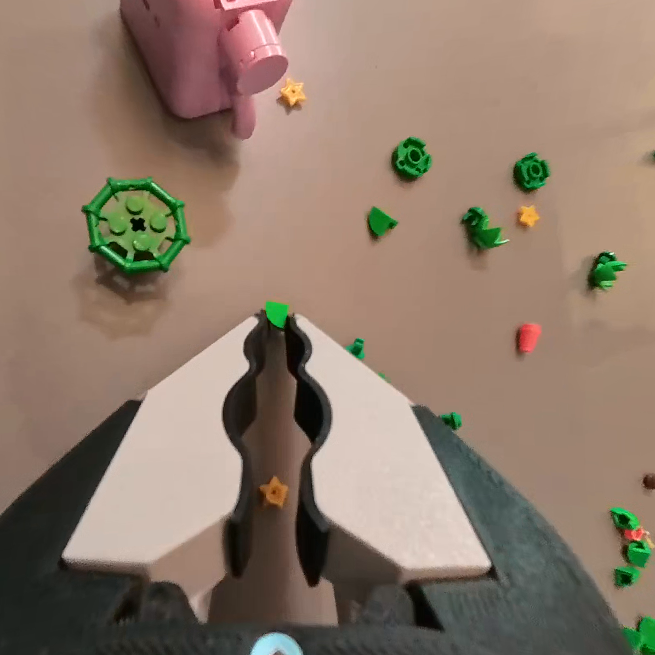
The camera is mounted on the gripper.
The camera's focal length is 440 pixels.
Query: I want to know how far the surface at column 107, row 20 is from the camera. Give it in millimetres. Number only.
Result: 149
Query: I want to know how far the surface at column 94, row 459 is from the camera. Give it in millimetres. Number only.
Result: 75
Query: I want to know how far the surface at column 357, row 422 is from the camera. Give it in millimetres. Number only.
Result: 90
